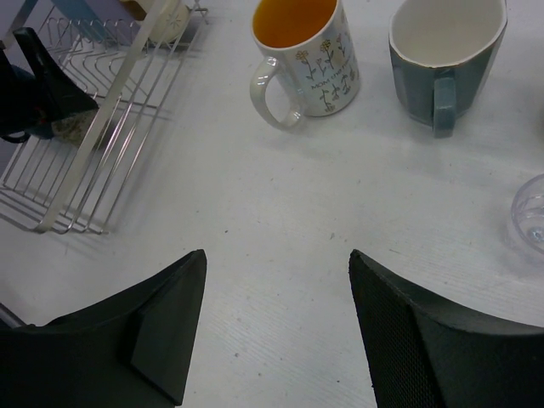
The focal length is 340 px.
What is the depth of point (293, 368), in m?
0.326
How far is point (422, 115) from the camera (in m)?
0.318
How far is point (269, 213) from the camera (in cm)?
38.4
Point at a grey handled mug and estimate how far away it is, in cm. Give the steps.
Location: (442, 59)
Endpoints: (392, 68), (490, 68)
Size in pixels = 490 - 392 = 98 px
True size ≈ 7.4 cm
Distance from the camera = focal length * true size / size in pixels = 340 * 7.4 / 98 = 25.7 cm
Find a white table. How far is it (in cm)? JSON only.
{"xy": [280, 195], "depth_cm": 38.6}
